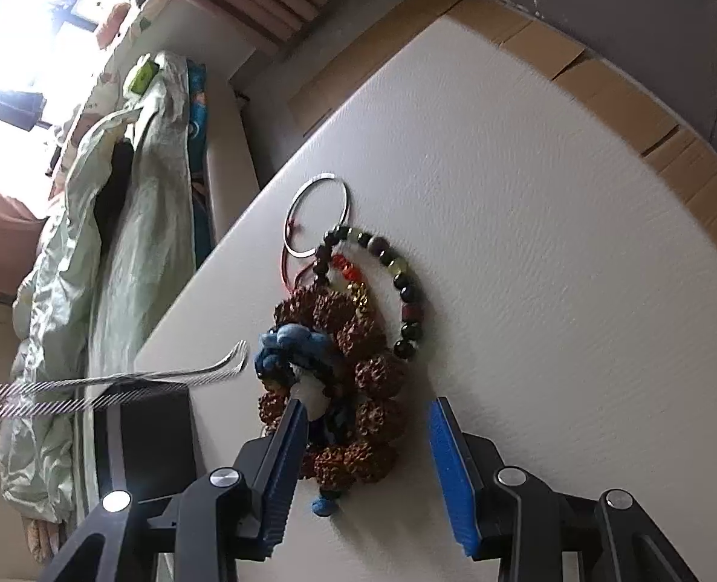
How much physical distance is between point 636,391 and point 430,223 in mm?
110

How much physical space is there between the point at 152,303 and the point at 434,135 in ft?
1.463

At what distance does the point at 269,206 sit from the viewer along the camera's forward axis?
0.250 metres

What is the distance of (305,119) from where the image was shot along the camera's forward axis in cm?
108.9

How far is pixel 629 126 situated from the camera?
0.478m

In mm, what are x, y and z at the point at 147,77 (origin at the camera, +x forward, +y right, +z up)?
(927, -692, 714)

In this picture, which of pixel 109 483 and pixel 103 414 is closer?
pixel 109 483

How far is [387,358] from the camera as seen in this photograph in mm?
142

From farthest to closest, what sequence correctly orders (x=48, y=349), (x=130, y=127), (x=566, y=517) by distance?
1. (x=130, y=127)
2. (x=48, y=349)
3. (x=566, y=517)

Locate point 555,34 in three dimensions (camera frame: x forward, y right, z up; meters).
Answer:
(0.595, 0.430, 0.582)

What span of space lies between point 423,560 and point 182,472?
0.199 m

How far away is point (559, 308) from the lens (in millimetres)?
118

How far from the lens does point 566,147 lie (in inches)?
4.95

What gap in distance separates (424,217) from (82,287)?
2.392 feet

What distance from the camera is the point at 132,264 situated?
1.656 feet

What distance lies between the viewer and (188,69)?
1.092 m

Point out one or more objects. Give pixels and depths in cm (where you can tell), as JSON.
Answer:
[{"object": "silver bangle", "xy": [316, 215]}, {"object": "blue cord charm", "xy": [291, 346]}, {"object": "black jewelry box", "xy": [147, 439], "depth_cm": 22.6}, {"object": "taut silver chain", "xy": [61, 391]}, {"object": "dark bead bracelet", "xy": [405, 289]}, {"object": "brown seed bracelet", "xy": [373, 375]}]

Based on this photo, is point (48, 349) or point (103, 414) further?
point (48, 349)
